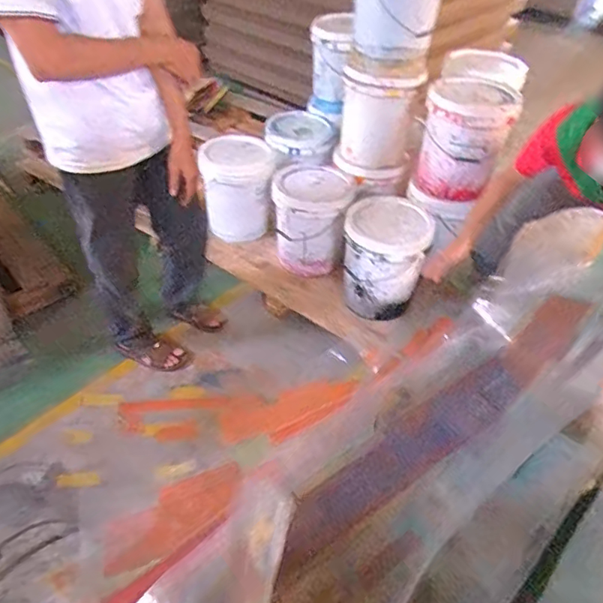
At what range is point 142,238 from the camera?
1.688 m

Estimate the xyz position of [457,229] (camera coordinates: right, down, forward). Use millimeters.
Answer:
(565, -263, 1880)

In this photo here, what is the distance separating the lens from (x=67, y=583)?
4.206 feet

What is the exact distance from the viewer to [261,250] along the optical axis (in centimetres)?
216.6

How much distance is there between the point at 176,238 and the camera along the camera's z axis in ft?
5.639

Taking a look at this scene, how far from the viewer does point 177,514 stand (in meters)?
1.370

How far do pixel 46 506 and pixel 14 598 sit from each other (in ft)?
0.753

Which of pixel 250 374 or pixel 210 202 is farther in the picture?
pixel 210 202

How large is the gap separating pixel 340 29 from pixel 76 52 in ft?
4.340

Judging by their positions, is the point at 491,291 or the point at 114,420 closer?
the point at 114,420

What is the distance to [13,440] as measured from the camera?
1.594 meters

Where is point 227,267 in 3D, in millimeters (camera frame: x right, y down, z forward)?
(-298, -138, 2087)

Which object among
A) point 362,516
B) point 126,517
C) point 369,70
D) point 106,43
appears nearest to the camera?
point 106,43

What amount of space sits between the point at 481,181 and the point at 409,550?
1.218 meters

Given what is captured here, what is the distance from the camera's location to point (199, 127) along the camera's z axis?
2.605 m

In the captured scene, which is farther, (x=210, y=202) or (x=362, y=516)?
(x=210, y=202)

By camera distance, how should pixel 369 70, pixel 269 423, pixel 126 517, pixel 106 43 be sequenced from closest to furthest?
pixel 106 43, pixel 126 517, pixel 269 423, pixel 369 70

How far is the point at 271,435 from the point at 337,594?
457 mm

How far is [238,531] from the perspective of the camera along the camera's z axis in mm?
1228

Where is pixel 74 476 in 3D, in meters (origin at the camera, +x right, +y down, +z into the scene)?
(-0.665, 0.513, 1.516)

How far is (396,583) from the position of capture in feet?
3.726

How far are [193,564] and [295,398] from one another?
0.608 meters

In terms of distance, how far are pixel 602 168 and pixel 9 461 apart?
70.44 inches
